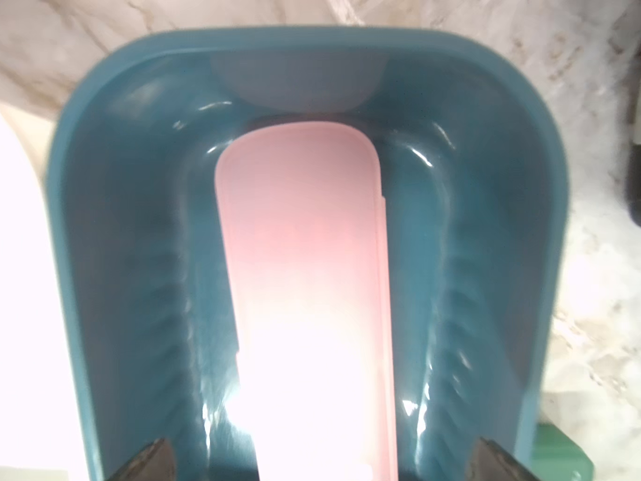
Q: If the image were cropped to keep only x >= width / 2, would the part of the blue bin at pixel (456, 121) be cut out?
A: No.
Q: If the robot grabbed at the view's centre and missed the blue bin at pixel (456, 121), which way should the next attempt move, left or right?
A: Right.
